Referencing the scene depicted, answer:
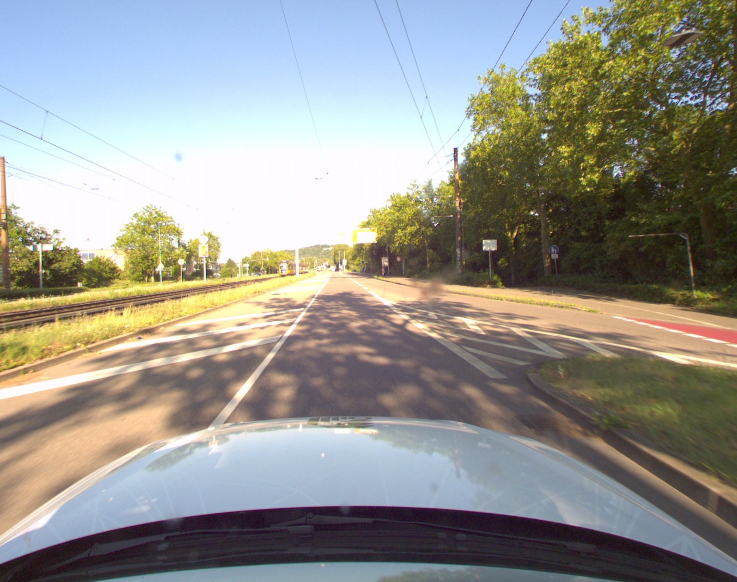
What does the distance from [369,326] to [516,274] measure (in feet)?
116

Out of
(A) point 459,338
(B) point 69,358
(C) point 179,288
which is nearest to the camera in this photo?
(B) point 69,358

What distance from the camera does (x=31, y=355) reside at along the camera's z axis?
19.4 feet

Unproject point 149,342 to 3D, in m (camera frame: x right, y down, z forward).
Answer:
(-4.77, 1.10, 8.21)

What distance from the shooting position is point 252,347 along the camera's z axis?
24.9 feet

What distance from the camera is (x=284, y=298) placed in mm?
20319

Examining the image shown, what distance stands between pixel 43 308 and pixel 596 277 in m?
28.1

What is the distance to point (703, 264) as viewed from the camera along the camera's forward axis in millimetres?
17868

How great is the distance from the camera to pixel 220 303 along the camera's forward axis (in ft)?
51.6

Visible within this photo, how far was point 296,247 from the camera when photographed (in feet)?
188

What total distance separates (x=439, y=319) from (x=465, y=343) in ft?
13.6

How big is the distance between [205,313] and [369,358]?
890 cm

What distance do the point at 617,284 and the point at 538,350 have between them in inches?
644

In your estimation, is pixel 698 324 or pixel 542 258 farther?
pixel 542 258

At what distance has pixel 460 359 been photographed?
6.73 meters

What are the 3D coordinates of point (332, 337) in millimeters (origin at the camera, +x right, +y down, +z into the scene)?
(-837, 1011, 8793)

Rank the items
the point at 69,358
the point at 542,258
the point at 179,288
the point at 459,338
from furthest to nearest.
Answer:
the point at 542,258, the point at 179,288, the point at 459,338, the point at 69,358

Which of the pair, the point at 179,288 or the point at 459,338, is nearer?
the point at 459,338

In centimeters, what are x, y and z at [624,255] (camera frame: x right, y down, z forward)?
(1452, -208, 2385)

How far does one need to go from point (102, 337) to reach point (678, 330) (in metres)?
13.7

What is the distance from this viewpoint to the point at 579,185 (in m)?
18.5

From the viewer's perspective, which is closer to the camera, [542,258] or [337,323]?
[337,323]

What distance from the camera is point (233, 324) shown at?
11067 mm
